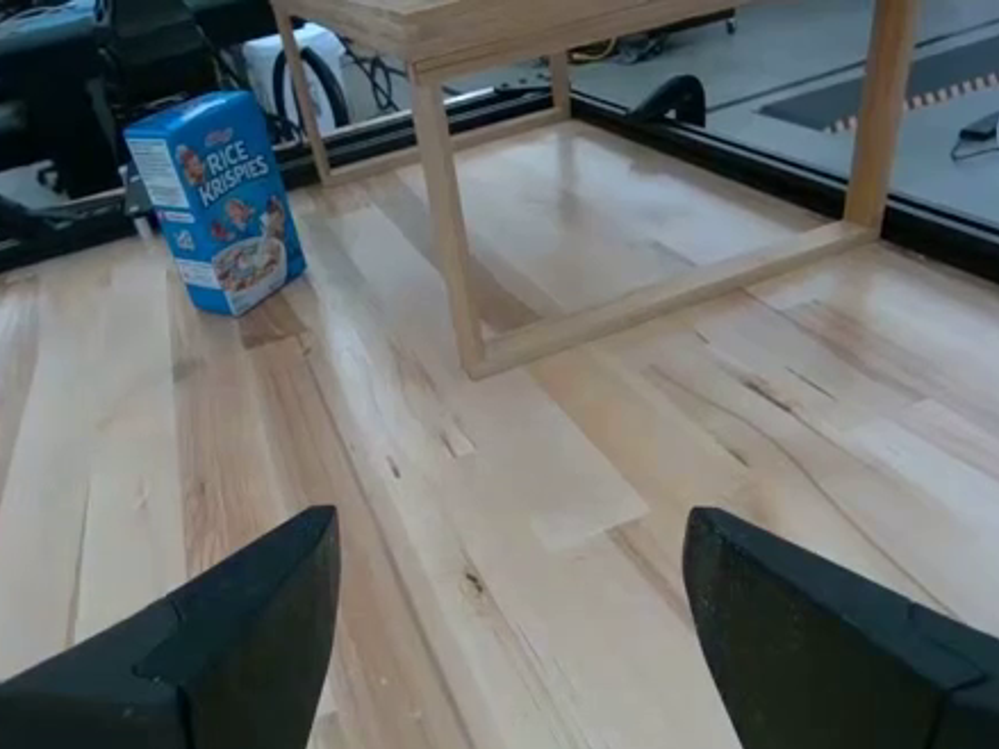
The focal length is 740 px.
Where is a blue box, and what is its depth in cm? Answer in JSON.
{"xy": [199, 146], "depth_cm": 43.5}
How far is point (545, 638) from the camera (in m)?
0.243
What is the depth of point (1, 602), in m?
0.304
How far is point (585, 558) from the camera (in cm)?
26.7
